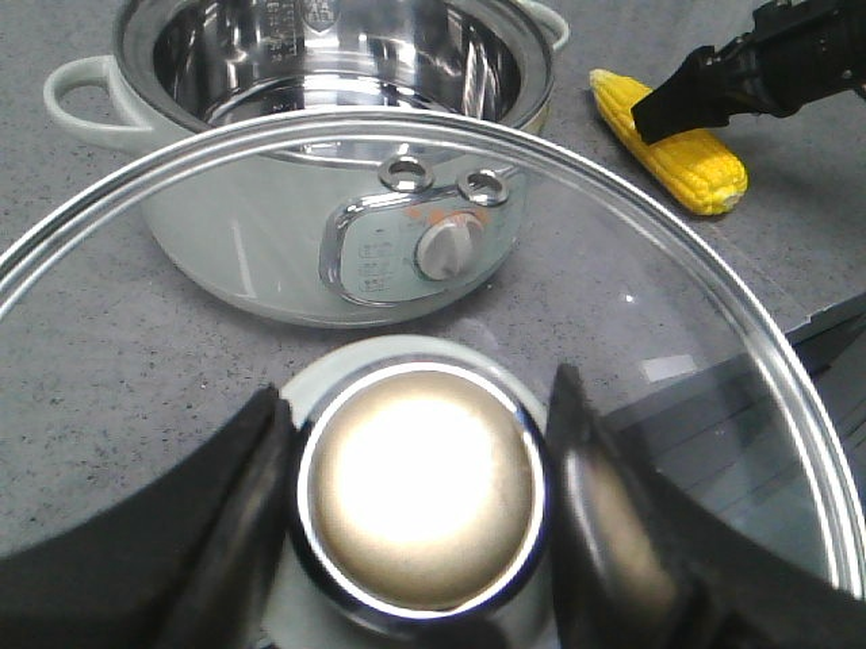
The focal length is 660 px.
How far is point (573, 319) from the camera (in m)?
0.435
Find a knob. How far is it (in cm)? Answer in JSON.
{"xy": [449, 246], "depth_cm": 33.5}
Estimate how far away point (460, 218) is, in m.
0.328
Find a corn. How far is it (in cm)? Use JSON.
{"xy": [705, 176], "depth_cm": 49.3}
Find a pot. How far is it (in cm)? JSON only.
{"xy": [194, 66], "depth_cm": 41.5}
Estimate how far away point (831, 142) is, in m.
0.617
